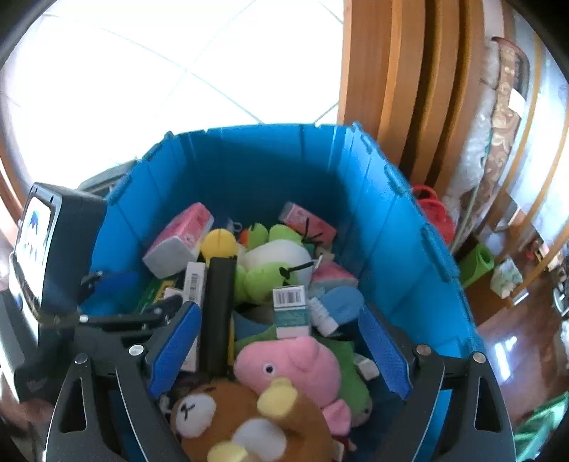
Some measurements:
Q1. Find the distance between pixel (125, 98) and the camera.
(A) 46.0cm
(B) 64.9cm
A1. A

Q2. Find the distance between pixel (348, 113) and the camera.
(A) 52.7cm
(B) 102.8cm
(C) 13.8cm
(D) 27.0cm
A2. A

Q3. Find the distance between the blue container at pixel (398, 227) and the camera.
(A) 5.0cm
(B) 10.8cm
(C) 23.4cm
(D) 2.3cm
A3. C

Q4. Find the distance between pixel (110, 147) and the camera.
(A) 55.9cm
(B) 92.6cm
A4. A

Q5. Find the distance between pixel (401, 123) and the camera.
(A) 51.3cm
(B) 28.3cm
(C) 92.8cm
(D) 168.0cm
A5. A

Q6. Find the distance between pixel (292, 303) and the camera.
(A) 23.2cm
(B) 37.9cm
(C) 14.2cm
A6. A

